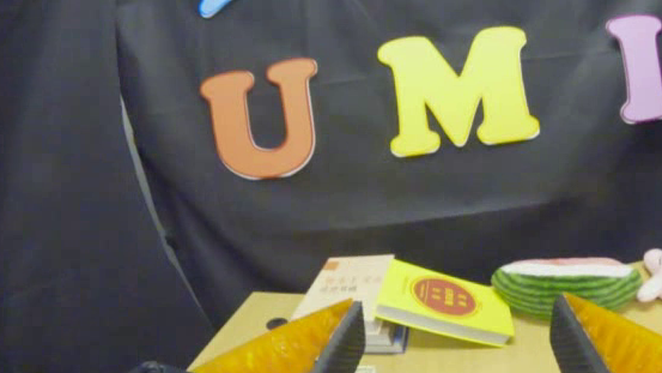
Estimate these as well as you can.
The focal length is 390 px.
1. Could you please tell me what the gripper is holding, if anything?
Nothing
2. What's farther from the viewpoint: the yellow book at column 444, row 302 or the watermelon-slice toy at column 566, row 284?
The yellow book.
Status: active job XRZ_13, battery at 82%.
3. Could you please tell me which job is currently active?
The active job is XRZ_13.
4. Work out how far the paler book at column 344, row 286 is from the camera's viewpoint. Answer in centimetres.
Around 81.8 centimetres.
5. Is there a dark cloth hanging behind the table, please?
Yes, there is.
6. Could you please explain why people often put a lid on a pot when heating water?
A lid keeps heat and steam in, so the water boils sooner.
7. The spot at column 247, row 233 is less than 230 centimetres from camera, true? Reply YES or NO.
YES.
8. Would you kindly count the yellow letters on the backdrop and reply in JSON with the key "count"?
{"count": 1}
